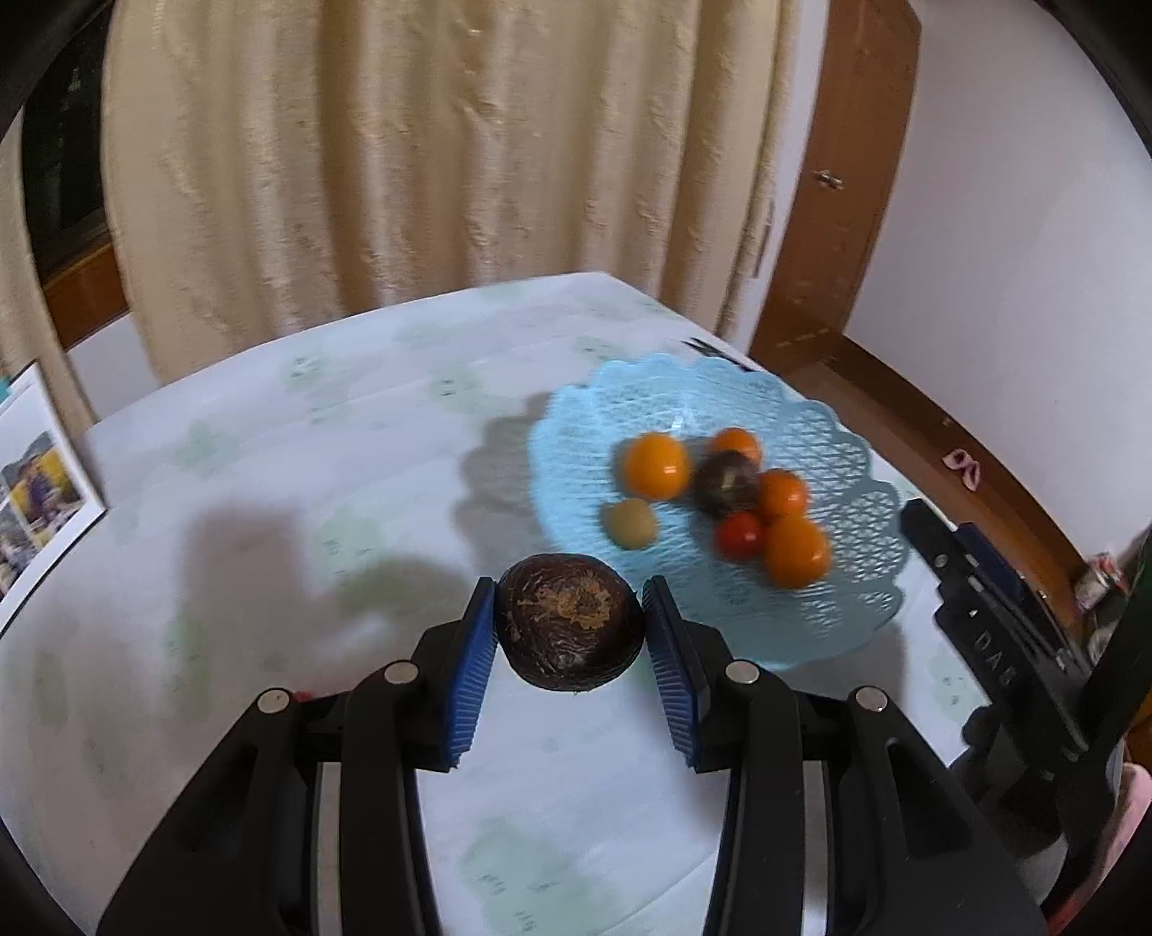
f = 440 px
Need depth of the dark brown wrinkled passion fruit at (569,628) from the camera.
104 millimeters.

Any small tan fruit in view?
yes

Point to a red tomato, then give the depth in mm.
(739,535), 224 millimeters

Find the blue lattice basket and give the pixel.
(842,598)

